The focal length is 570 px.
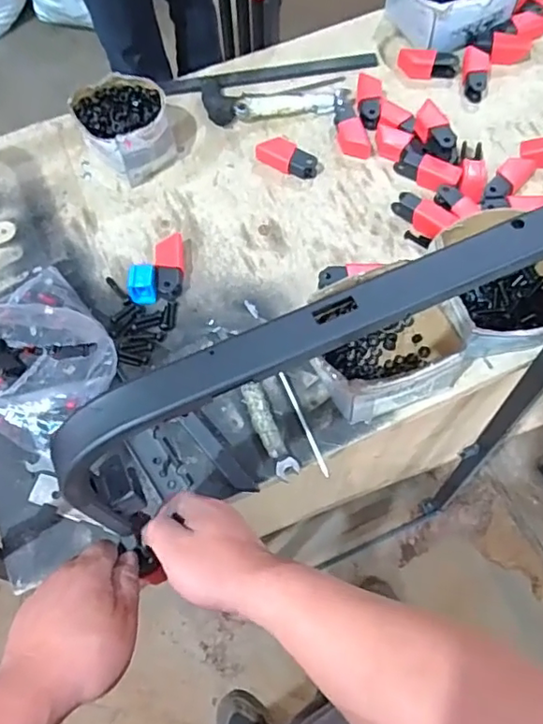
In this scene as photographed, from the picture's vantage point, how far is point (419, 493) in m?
1.40

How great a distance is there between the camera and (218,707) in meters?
1.21

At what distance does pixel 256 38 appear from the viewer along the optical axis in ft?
3.25

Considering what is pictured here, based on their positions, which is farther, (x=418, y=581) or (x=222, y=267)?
(x=418, y=581)

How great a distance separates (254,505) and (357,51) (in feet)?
2.96

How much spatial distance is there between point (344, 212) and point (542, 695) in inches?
24.72

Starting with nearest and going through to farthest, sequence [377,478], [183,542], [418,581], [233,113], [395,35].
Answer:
[183,542] < [233,113] < [395,35] < [377,478] < [418,581]

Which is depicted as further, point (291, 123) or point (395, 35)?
point (395, 35)

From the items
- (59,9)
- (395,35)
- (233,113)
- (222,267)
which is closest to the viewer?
(222,267)

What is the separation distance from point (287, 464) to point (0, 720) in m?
0.36

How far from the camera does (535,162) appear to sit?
81.1 centimetres

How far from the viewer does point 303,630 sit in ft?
1.23

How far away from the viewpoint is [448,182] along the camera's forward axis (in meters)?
0.78

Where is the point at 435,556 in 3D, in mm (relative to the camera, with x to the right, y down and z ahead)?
(387, 457, 1348)

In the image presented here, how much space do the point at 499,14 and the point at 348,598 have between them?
0.93m

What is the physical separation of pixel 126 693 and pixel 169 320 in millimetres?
929

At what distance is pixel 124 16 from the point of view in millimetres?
1372

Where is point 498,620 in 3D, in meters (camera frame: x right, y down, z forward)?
(0.509, 0.581, 1.286)

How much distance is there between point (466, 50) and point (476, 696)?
91.9 cm

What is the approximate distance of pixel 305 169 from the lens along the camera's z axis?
0.80 metres

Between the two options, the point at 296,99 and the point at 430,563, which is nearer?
the point at 296,99

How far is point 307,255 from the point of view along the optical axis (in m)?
0.76

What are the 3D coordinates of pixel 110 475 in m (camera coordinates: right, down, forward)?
(-0.123, 0.087, 0.438)
